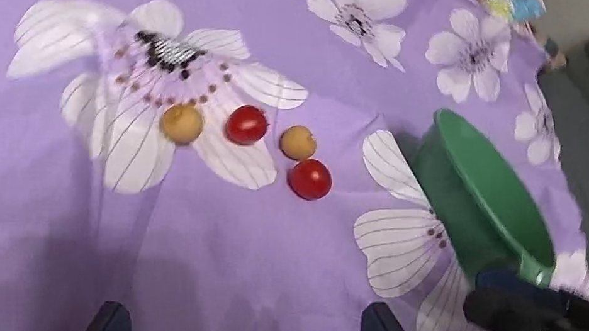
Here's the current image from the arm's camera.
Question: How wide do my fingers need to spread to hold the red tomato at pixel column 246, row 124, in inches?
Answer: About 1.3 in, judging by the image.

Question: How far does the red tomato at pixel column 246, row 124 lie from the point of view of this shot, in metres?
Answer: 0.271 m, roughly.

